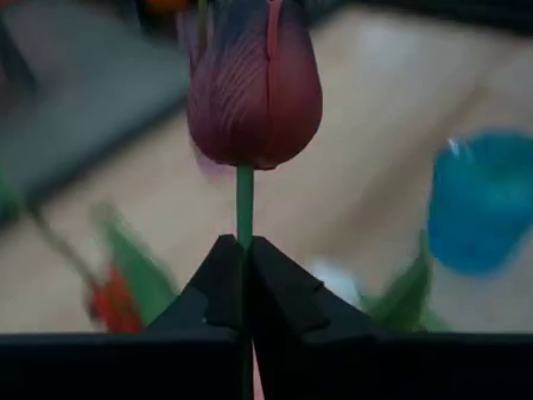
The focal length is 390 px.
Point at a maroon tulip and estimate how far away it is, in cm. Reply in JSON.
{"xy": [254, 101], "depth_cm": 8.7}
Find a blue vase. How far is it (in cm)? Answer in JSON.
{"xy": [500, 181], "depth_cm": 22.5}
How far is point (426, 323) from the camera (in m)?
0.259
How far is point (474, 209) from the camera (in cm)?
23.2
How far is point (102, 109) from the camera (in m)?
2.236
